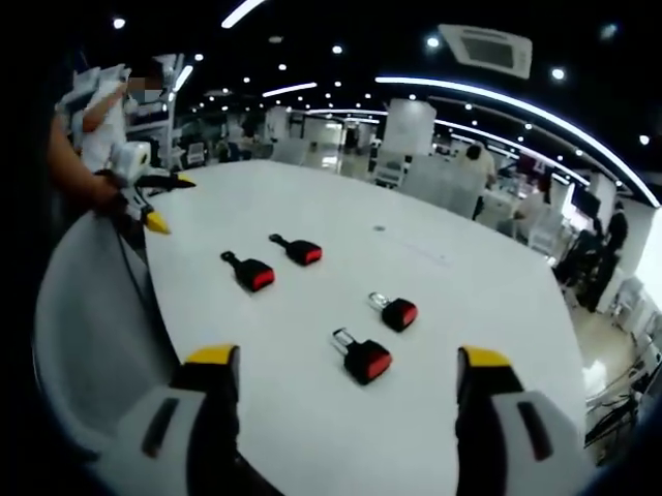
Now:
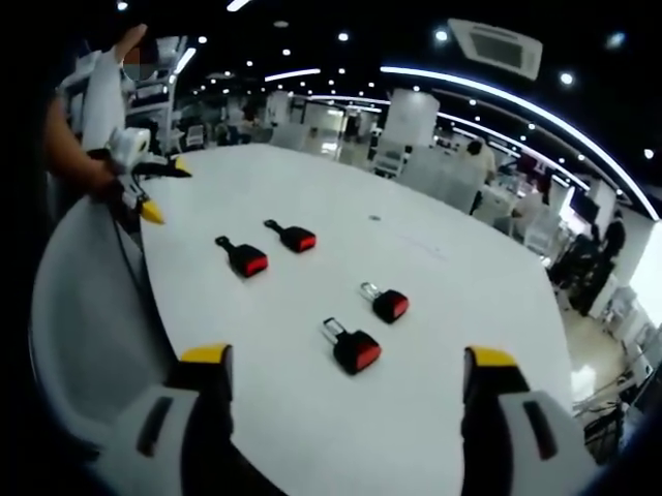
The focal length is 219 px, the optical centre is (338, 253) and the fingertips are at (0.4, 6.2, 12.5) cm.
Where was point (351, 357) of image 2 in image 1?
[362, 367]
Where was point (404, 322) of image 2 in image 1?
[414, 331]
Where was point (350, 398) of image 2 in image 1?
[361, 408]
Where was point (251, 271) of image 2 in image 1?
[258, 285]
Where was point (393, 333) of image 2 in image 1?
[403, 341]
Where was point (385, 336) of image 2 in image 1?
[395, 345]
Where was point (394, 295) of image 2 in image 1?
[403, 303]
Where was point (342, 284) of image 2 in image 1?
[350, 295]
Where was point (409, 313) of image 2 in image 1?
[417, 321]
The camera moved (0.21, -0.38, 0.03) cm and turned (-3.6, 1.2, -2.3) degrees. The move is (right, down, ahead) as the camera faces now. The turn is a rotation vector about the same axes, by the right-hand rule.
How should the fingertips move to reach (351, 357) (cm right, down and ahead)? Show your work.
Match in image 1: (362, 367)
Lens distortion: small
With the camera's turn undone = (362, 367) rotated by (3.6, -1.2, 2.3) degrees = (353, 351)
Disparity in y = 351 - 357 = -6 px, too small to triangulate
Depth ≈ 23.9 cm
Right of the camera ≈ 1.6 cm
Down from the camera ≈ 12.4 cm
From the fingertips = (right, down, depth) - fingertips = (1.6, 12.4, 23.9) - (0.4, 6.2, 12.5) = (1.2, 6.2, 11.4) cm
If I closed now, would that point be between the fingertips? no
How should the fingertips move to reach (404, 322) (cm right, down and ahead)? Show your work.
Match in image 1: (414, 331)
Lens distortion: small
With the camera's turn undone = (414, 331) rotated by (3.6, -1.2, 2.3) degrees = (405, 318)
Disparity in y = 318 - 322 = -4 px, too small to triangulate
Depth ≈ 32.9 cm
Right of the camera ≈ 10.8 cm
Down from the camera ≈ 11.3 cm
From the fingertips = (right, down, depth) - fingertips = (10.8, 11.3, 32.9) - (0.4, 6.2, 12.5) = (10.4, 5.1, 20.4) cm
If I closed now, would that point be between the fingertips? no
